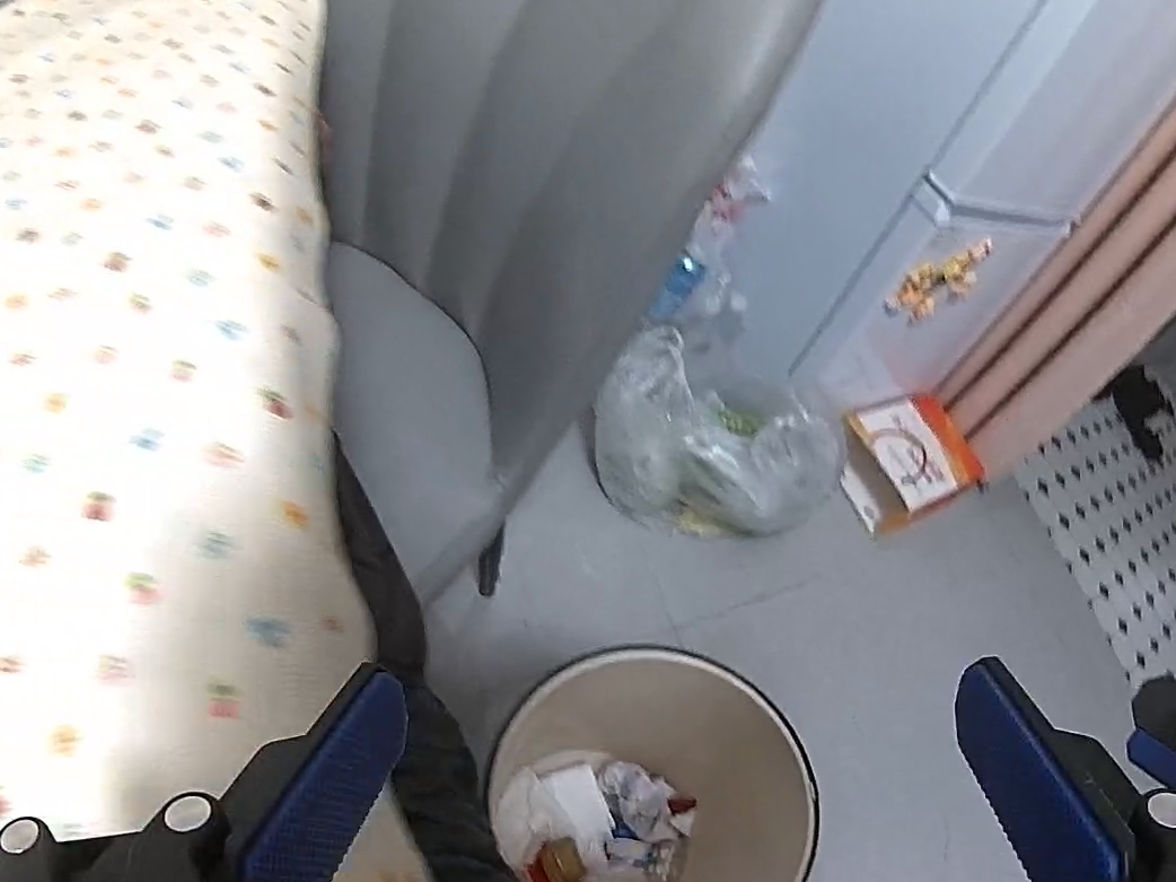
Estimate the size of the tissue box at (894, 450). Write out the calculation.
Actual span ≈ 22.0 cm
Edge pixels: (868, 408), (932, 511)
Span in the image = √((932 - 868)² + (511 - 408)²) = 121 px
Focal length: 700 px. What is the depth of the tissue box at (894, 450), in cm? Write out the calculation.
Depth = focal length · actual span / span in the image = 700 · 22.0 / 121 = 127.3 cm
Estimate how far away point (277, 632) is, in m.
0.13
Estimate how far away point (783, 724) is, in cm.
49.6
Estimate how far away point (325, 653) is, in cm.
13.7
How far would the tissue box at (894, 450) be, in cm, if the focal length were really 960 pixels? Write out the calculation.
Depth = focal length · actual span / span in the image = 960 · 22.0 / 121 = 174.5 cm
